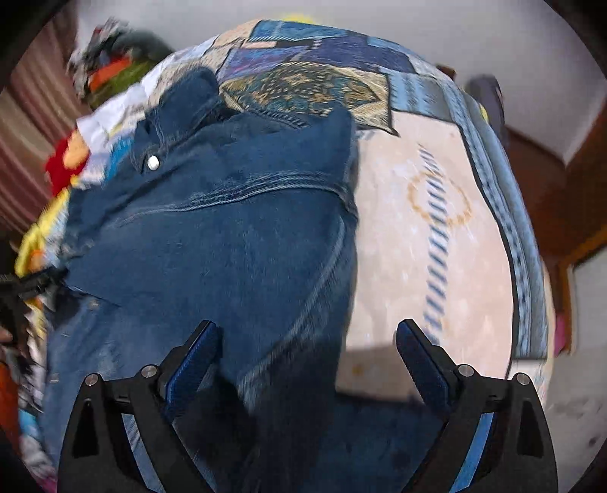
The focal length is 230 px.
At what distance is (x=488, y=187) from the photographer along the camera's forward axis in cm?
18.1

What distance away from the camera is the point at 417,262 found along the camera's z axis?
0.14m

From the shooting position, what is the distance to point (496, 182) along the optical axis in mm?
184

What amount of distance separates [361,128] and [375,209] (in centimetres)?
9.7

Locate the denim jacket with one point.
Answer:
(227, 234)

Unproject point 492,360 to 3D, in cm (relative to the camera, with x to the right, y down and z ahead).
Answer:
(12.4, 7.0, 10.6)

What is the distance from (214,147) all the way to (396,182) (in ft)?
0.58

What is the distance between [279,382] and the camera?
102 millimetres

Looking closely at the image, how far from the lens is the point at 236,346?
11.0 centimetres

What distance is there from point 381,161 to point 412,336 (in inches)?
5.83

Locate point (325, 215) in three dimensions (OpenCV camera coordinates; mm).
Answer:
(11, -24, 137)

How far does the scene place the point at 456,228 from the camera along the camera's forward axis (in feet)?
0.47

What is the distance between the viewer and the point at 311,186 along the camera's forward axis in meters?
0.14

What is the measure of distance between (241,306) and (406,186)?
0.15m

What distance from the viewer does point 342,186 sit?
149 millimetres

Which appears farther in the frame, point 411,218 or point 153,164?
point 153,164

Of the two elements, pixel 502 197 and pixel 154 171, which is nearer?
pixel 502 197

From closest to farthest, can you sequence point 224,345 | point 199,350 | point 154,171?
1. point 199,350
2. point 224,345
3. point 154,171
